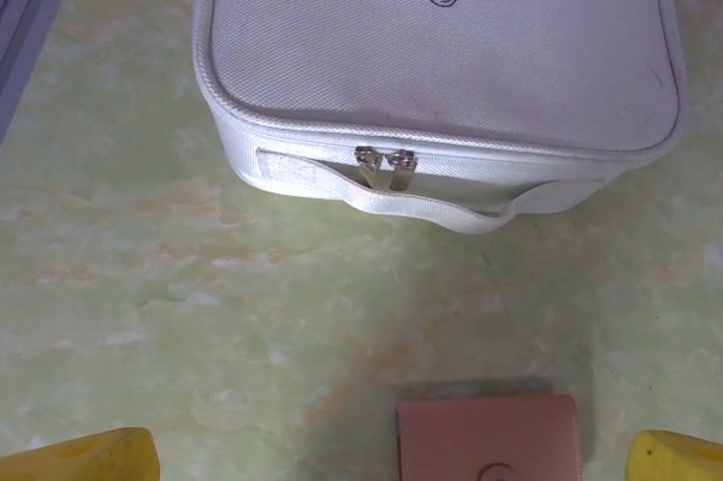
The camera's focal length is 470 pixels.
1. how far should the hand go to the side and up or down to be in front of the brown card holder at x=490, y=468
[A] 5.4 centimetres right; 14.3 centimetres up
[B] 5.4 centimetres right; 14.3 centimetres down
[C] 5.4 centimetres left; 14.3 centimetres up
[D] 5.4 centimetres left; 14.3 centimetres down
B
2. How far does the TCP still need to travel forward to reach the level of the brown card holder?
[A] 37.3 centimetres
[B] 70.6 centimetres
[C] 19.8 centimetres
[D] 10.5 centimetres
D
